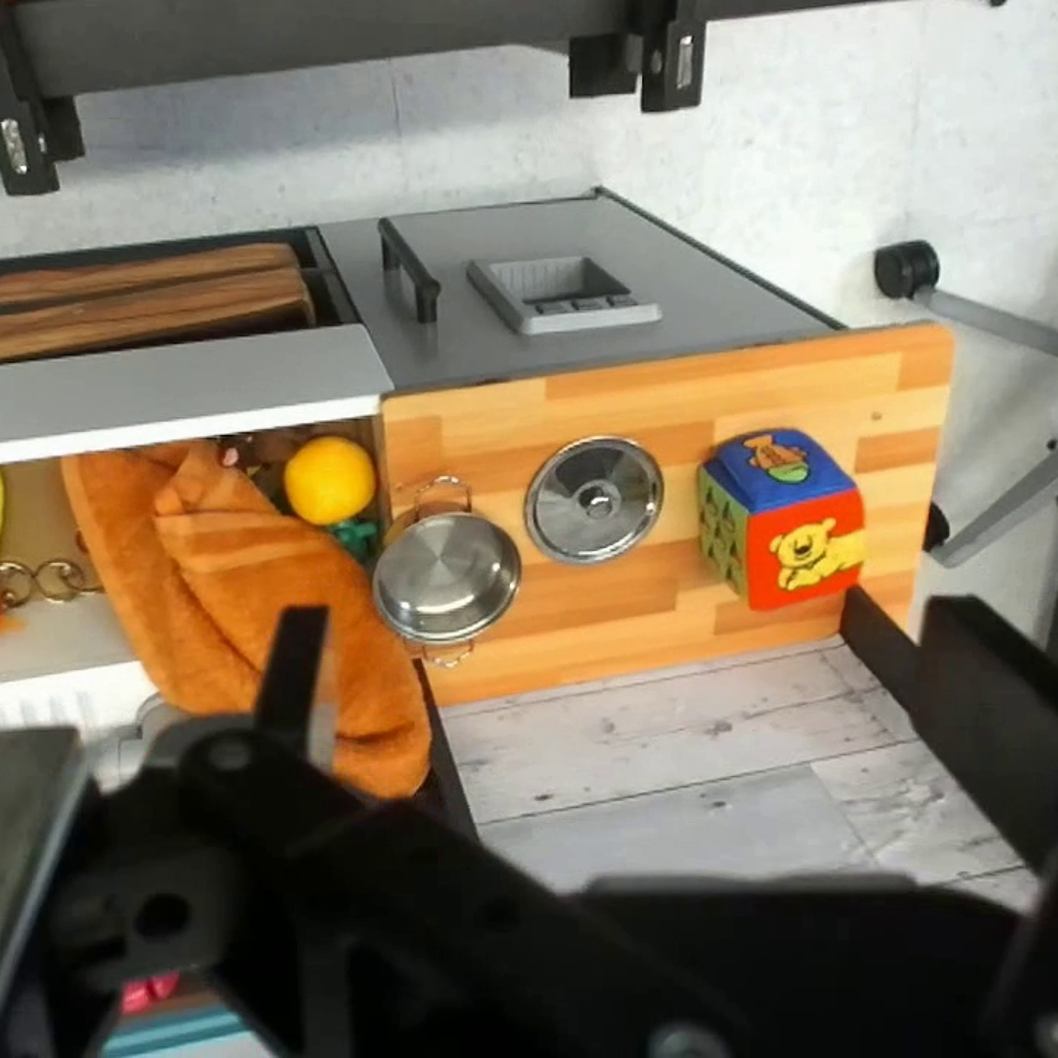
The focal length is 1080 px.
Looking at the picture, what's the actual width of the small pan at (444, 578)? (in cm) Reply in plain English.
A gripper closing on the small pan at (444, 578) needs an opening of about 9.2 cm.

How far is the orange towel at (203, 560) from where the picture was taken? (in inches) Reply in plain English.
The orange towel at (203, 560) has a depth from the camera of 25.7 in.

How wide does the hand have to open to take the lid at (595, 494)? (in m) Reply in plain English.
Width-wise, the lid at (595, 494) comes in at 0.091 m.

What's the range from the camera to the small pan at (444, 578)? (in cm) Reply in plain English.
Measured from the camera, the small pan at (444, 578) is 69.7 cm away.

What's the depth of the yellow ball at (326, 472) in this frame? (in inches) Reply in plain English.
The camera sees the yellow ball at (326, 472) at a depth of 27.4 in.

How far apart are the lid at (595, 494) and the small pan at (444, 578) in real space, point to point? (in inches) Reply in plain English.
The estimated distance from the small pan at (444, 578) to the lid at (595, 494) is 4.5 in.

